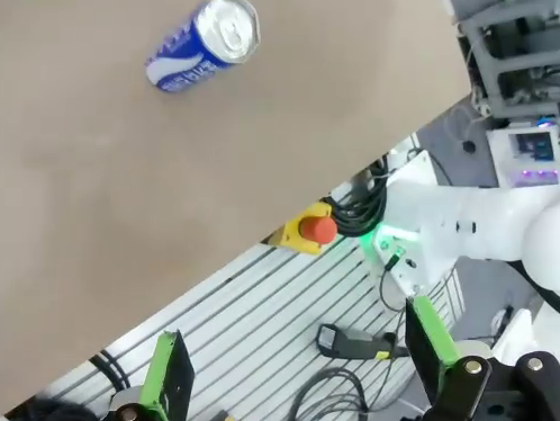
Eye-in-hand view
Tell me how far into the scene the spot at pixel (102,90) sits, measured from the camera. 0.349m.
Tell me how far into the scene the spot at pixel (220,158) sits, measured from the camera. 0.421m.
Tell me how far into the scene the spot at pixel (516,240) sits, measured from the camera. 0.524m.
Tell me how far into the scene the spot at pixel (20,110) sits, measured from the camera. 0.308m.
Tell me how far into the scene the spot at pixel (269,345) sits, measured from the camera. 0.613m.
Tell me how far into the scene the spot at pixel (12,106) sits, measured from the camera. 0.303m.
